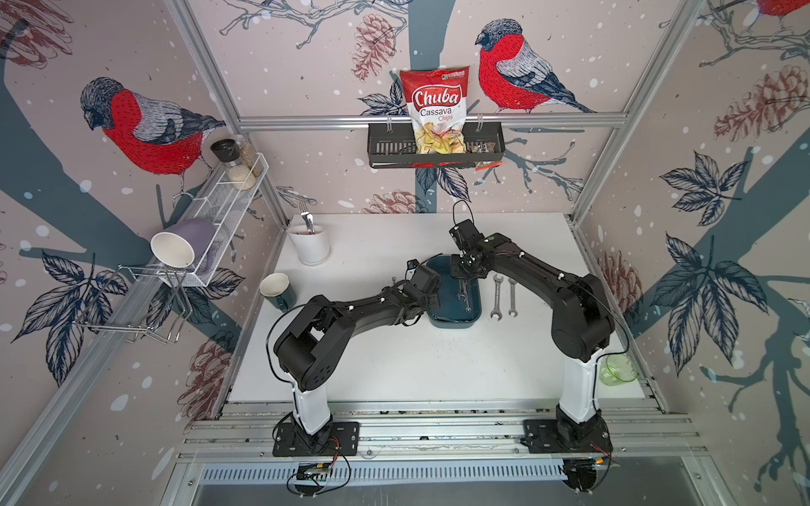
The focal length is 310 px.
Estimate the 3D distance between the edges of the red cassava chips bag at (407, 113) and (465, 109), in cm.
16.1
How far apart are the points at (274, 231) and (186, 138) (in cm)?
50.3
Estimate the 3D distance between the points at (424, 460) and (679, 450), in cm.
61.0
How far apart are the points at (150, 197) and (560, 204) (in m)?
1.304
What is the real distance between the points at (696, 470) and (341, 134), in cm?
129.7
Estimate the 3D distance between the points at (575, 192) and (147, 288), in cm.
134.8
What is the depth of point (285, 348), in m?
0.496
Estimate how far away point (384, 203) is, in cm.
123.7
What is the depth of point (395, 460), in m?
0.727
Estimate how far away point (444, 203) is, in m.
1.242
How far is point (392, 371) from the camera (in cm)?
86.1
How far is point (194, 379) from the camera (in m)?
0.791
